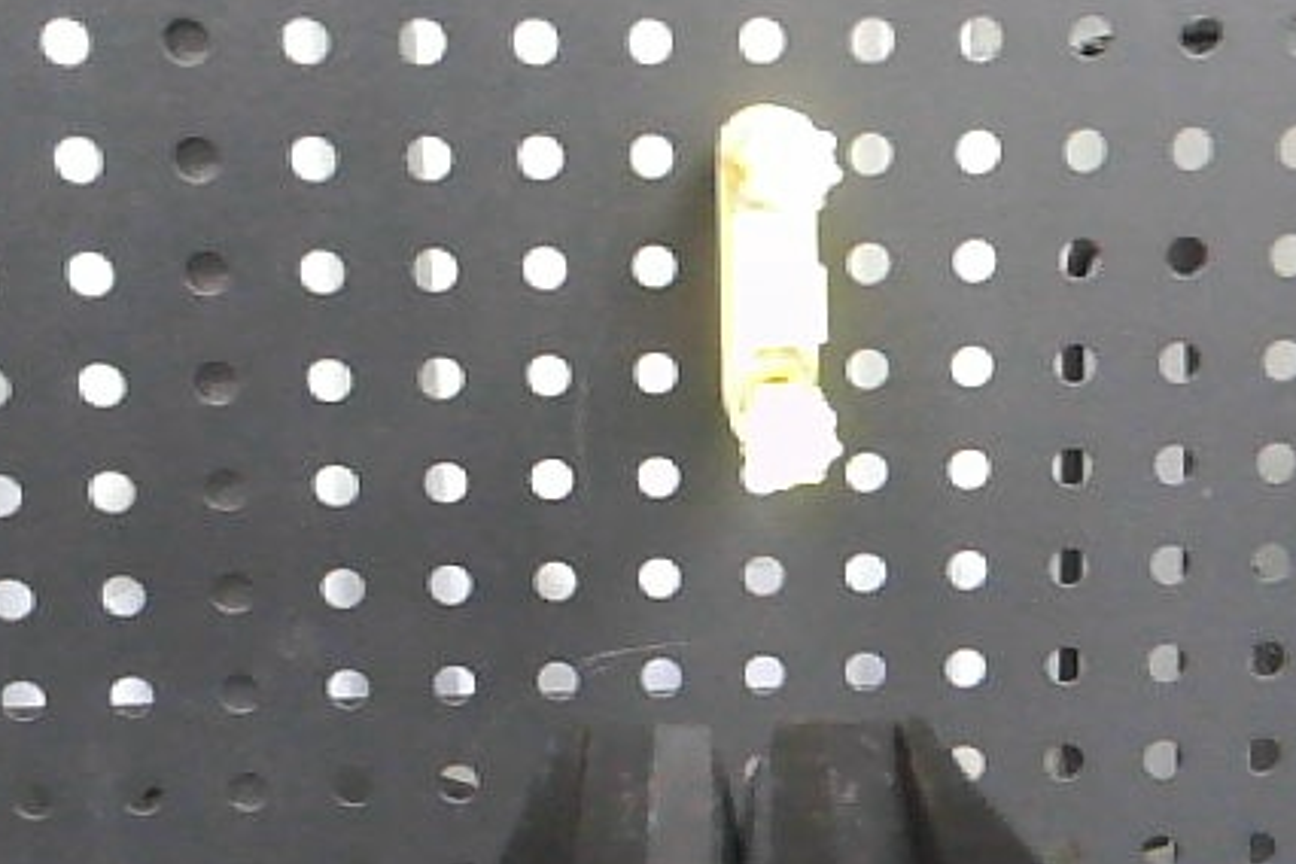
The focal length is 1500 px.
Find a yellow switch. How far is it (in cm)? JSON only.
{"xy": [777, 159], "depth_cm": 20.4}
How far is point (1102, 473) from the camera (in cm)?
23.1
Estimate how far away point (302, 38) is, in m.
0.211
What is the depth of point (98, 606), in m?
0.224
